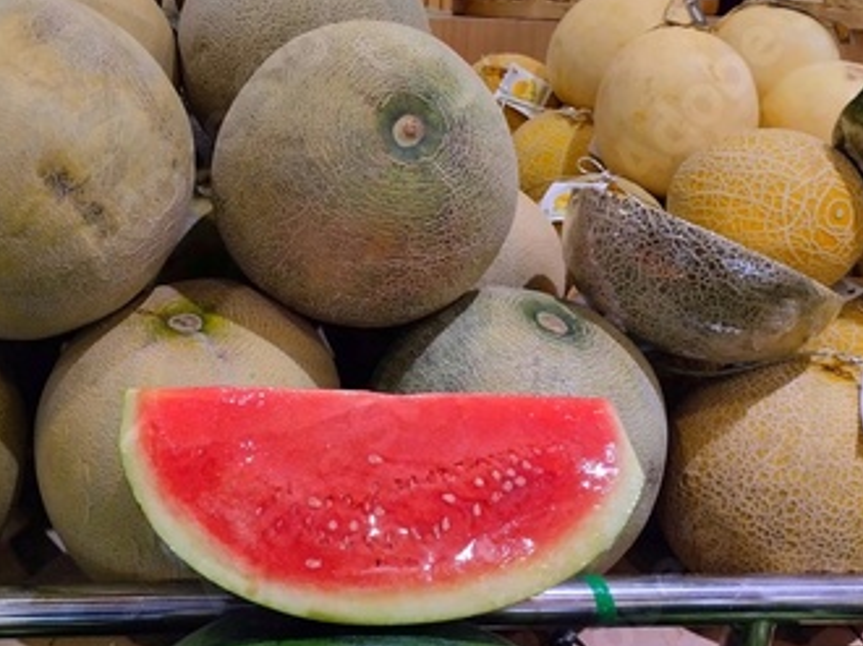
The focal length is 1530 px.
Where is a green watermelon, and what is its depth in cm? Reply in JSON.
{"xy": [377, 493], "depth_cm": 67.8}
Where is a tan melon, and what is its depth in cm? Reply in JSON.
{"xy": [22, 166], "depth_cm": 74.0}
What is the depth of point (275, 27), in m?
0.914
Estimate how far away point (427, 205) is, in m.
0.772
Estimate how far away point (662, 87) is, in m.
1.131
